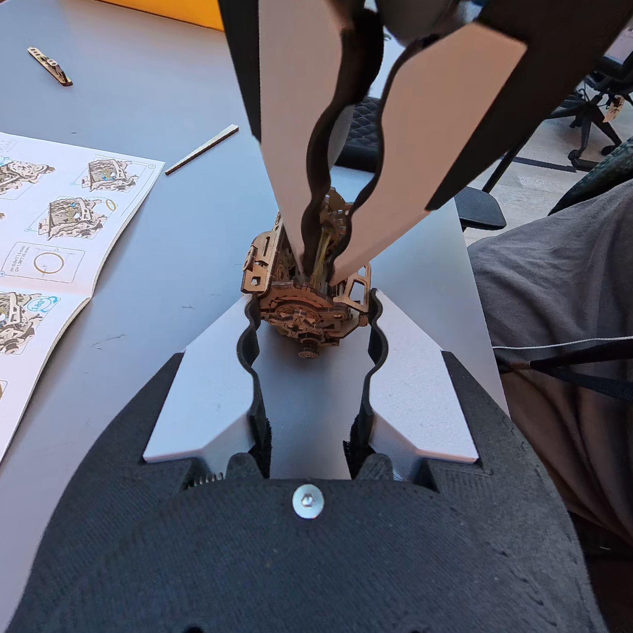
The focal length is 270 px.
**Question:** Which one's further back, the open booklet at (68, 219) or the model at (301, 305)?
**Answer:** The open booklet is more distant.

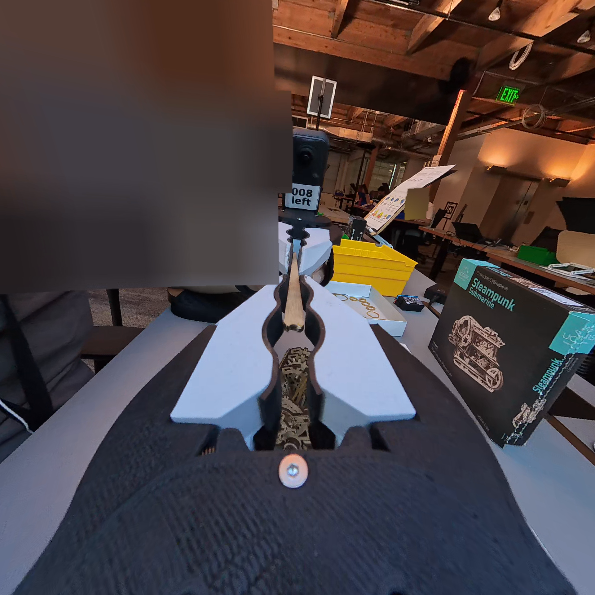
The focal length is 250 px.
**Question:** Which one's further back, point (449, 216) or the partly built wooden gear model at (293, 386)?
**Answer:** Point (449, 216) is more distant.

